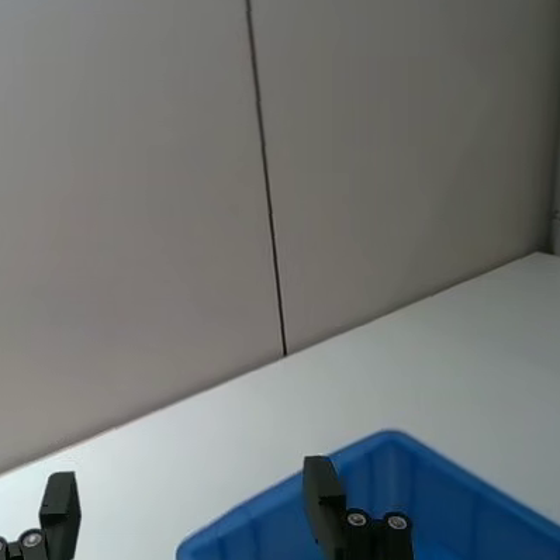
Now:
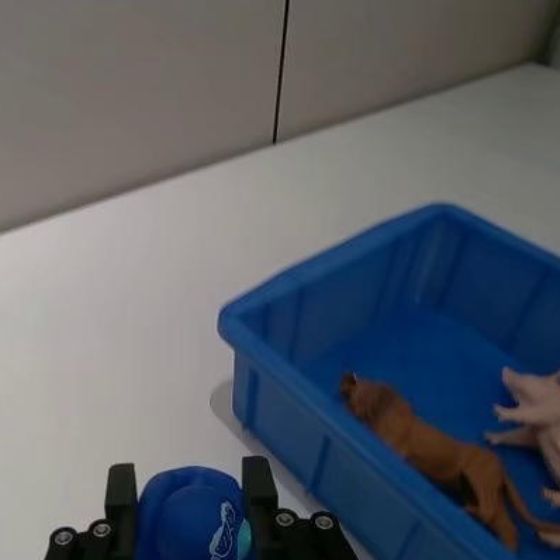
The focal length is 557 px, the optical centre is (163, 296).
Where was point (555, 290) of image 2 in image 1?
[489, 515]
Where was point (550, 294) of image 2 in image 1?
[488, 518]
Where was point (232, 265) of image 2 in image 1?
[231, 482]
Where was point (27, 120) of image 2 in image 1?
[62, 365]
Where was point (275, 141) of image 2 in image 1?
[285, 353]
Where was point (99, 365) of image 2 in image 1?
out of view
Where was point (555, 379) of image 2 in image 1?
out of view
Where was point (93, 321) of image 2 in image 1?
[105, 542]
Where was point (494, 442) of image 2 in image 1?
out of view
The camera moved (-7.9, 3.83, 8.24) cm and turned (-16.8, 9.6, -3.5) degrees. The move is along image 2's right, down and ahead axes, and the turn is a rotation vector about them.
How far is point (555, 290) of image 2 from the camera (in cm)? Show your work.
In image 1: (489, 515)
Lens distortion: small
Without the rotation = (489, 515) rotated by (16.8, -9.6, 3.5) degrees = (350, 346)
Parallax in x = 350 - 555 = -205 px
Pixels from centre = 350 - 163 = 187 px
Depth = (focal length × move right - pixels from centre × move ahead) / parallax = (557 × (-7.9) - 187 × 8.24) / (-205) = (-4400.3 - 1540.88) / (-205) = -5941.18 / (-205) = 29.0 cm
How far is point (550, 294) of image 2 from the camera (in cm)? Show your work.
In image 1: (488, 518)
Lens distortion: too large to triangulate
Depth by eye ≈ 29.2 cm
